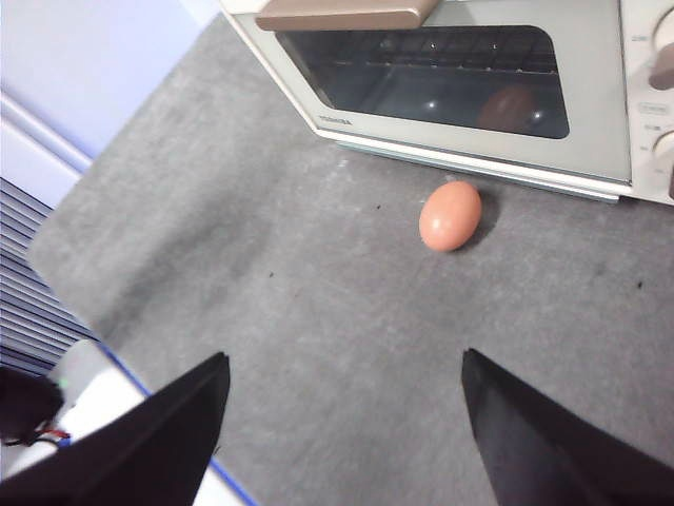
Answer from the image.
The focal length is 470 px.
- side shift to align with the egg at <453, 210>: Right 8 cm.
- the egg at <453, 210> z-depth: 35 cm.
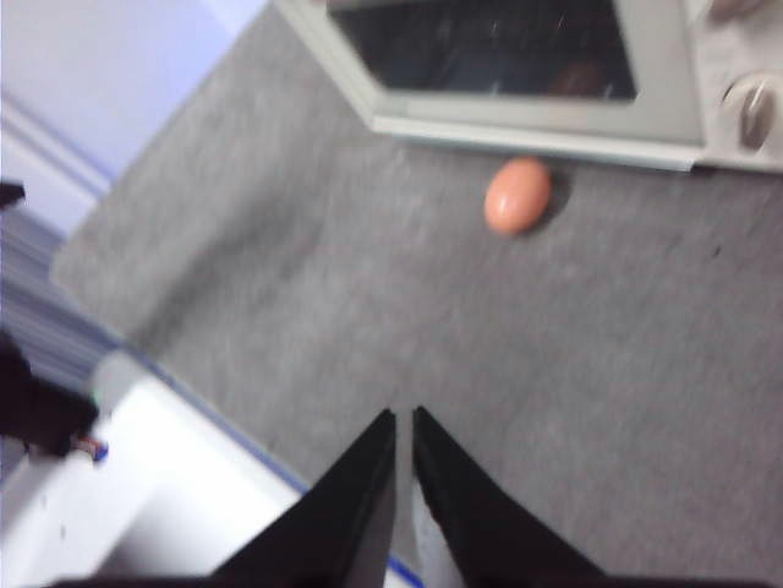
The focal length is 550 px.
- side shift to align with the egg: Right 8 cm.
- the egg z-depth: 39 cm.
